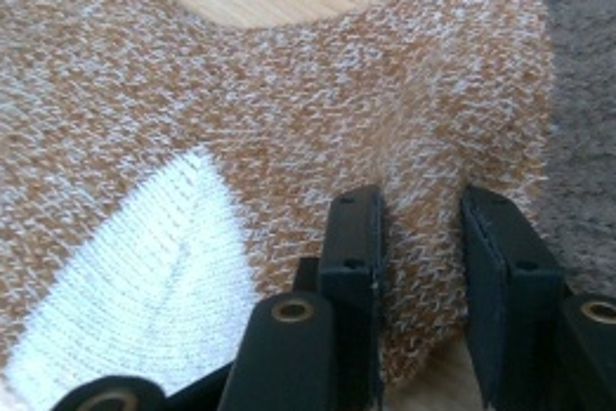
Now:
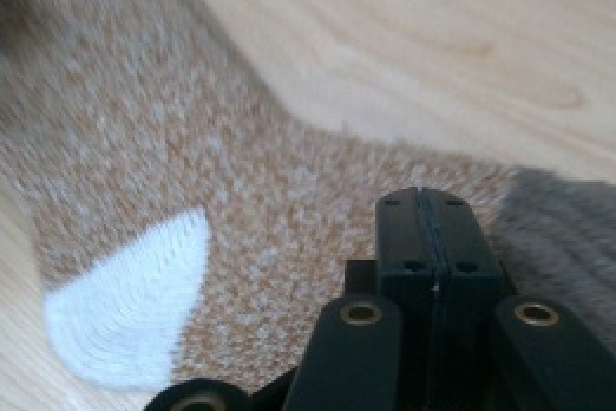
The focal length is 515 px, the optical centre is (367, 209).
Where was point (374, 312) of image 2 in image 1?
on the gripper
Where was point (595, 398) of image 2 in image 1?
on the gripper
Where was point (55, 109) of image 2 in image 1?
out of view
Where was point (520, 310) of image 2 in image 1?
on the gripper
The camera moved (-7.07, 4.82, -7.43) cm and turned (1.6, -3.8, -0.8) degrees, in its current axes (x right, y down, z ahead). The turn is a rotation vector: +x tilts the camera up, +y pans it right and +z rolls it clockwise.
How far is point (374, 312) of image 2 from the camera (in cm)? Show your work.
Same point in image 1: it moves with the camera, so can't triangulate
Depth by eye ≈ 7.3 cm
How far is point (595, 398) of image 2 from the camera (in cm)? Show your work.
Same point in image 1: it moves with the camera, so can't triangulate
Depth by eye ≈ 5.5 cm
